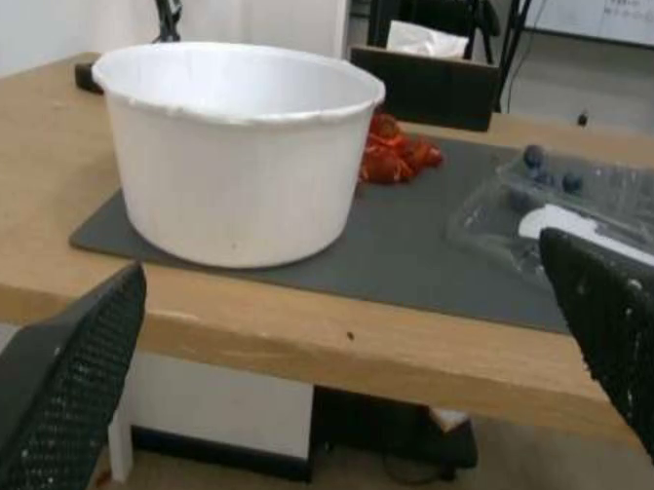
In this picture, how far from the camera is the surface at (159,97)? roughly 0.42 metres
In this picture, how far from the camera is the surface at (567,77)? roughly 2.85 metres
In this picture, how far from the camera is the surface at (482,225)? roughly 0.44 metres
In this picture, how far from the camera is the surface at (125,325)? roughly 0.11 metres
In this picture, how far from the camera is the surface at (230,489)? roughly 1.17 metres
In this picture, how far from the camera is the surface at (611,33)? roughly 2.49 metres
